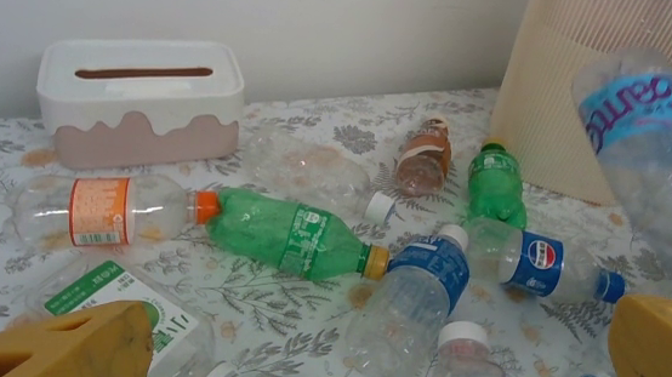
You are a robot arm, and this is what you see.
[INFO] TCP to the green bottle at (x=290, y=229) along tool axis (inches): 10.5
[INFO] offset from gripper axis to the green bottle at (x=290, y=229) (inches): left 2.9 / down 6.6
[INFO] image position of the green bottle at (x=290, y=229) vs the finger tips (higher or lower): higher
